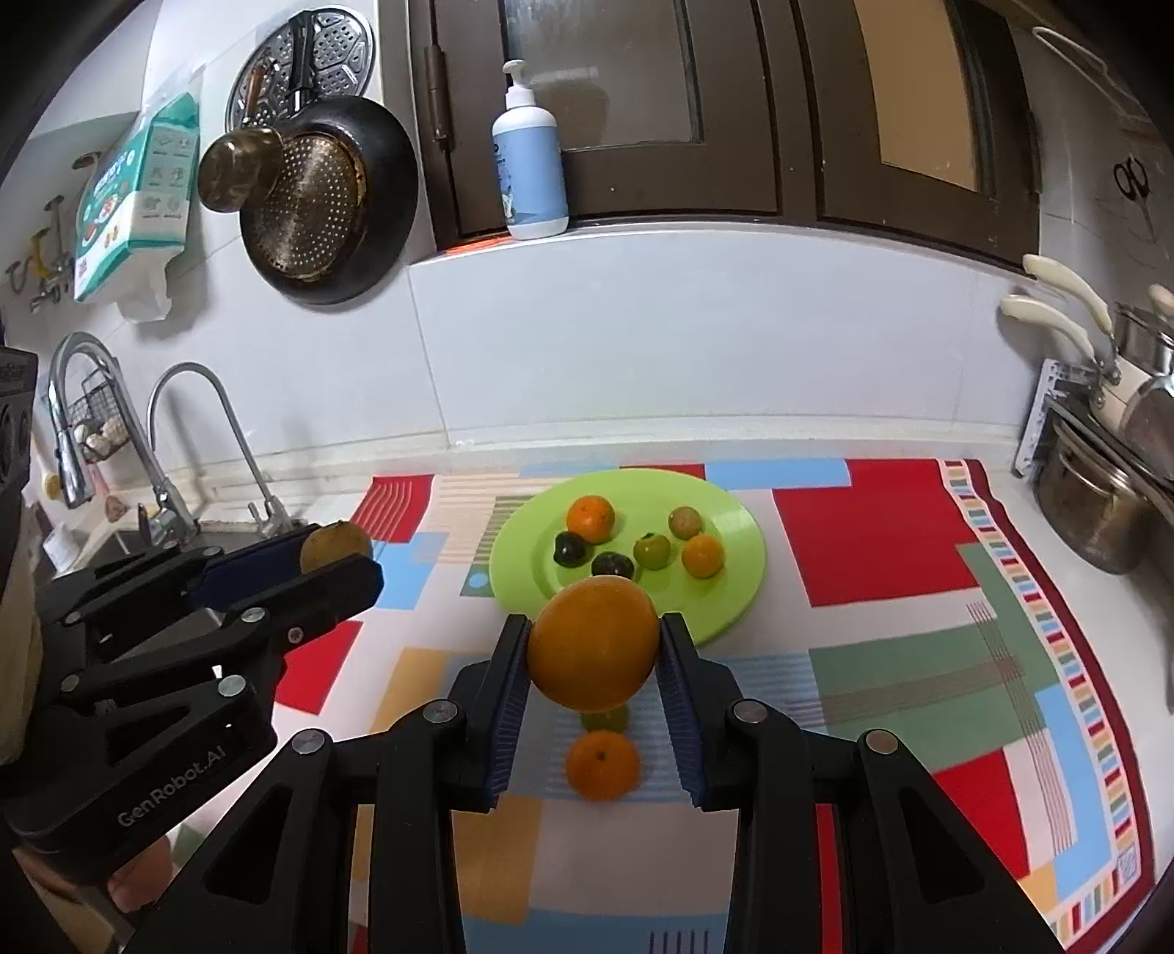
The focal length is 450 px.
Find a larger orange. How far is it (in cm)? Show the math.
Position in the image: (596, 634)
Edges: (528, 644), (657, 644)
Size in the image = 657 - 528 = 129 px
Actual size ≈ 3.1 cm
Distance from the camera = focal length × actual size / size in the image = 450 × 3.1 / 129 = 10.8 cm
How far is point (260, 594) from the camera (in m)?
0.097
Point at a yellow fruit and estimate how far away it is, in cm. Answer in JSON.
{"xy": [344, 538], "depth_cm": 13.3}
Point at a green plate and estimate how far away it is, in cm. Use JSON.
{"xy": [523, 571], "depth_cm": 35.4}
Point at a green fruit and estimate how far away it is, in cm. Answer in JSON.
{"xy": [654, 551], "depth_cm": 34.0}
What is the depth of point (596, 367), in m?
0.423
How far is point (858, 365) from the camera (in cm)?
38.7
